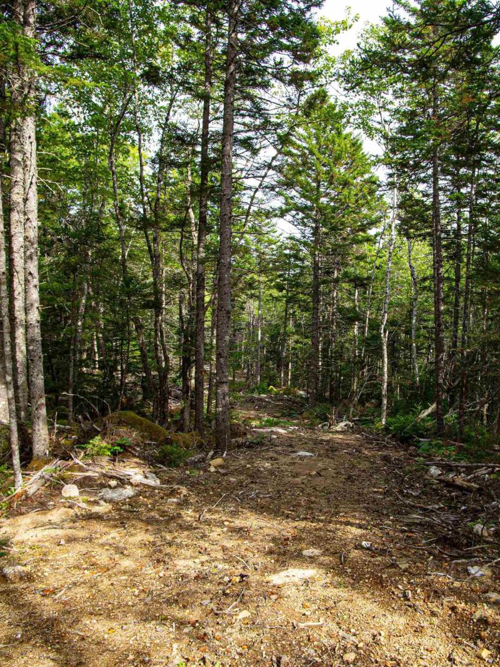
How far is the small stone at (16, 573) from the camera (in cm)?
422.3
